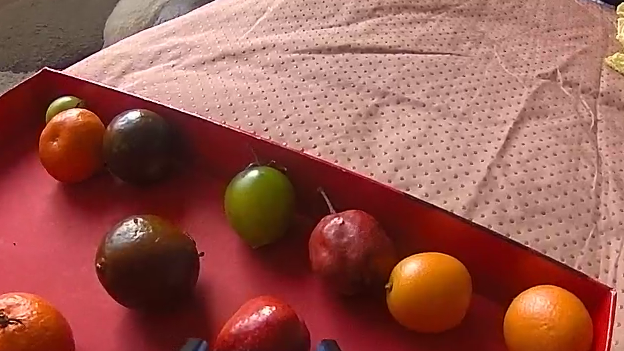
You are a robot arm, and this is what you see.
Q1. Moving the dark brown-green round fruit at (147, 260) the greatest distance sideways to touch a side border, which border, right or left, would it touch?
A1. right

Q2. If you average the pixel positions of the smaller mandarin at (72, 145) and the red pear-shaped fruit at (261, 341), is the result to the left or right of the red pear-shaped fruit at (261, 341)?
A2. left

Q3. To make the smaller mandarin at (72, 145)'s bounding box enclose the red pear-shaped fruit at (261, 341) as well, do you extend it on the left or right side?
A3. right

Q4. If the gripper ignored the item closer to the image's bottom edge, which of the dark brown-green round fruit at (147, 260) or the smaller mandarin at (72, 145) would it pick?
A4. the smaller mandarin

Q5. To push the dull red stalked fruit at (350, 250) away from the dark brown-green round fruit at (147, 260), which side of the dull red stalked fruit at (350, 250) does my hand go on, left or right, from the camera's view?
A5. left

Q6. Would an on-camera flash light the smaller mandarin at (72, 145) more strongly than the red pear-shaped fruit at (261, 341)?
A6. no

